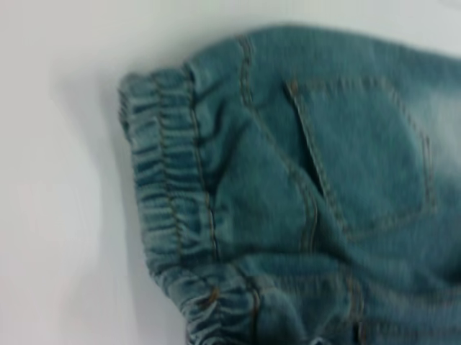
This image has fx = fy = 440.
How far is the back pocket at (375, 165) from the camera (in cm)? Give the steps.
Actual size: about 12.0 cm
Edges: (346, 78), (396, 225)
Size in pixels = sqrt((396 - 346)^2 + (225 - 78)^2) = 155 px
Depth = focal length * actual size / size in pixels = 440 * 12.0 / 155 = 34.1 cm
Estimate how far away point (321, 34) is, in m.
0.34
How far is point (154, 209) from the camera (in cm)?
24.0
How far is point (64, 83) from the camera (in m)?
0.24
